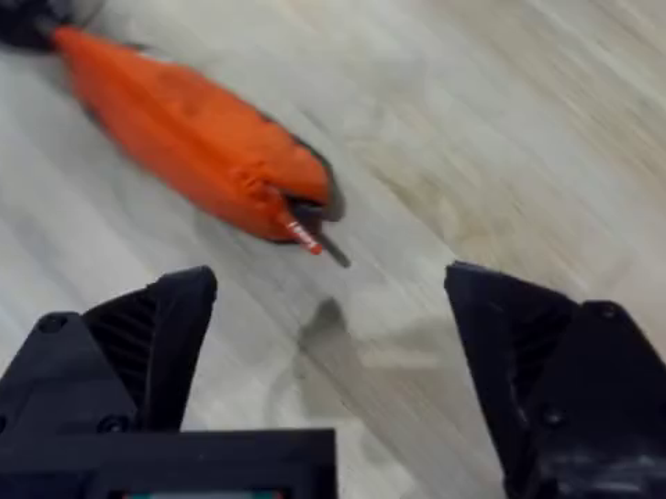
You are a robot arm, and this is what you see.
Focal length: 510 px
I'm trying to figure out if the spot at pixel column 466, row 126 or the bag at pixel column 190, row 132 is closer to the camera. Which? the bag at pixel column 190, row 132
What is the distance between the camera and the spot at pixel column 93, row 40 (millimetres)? about 342 mm
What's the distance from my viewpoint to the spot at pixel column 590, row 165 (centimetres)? about 37.7 cm
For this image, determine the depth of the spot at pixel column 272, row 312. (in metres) about 0.395 m
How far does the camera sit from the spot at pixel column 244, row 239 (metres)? about 0.403 m
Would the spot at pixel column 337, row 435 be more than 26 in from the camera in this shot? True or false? false
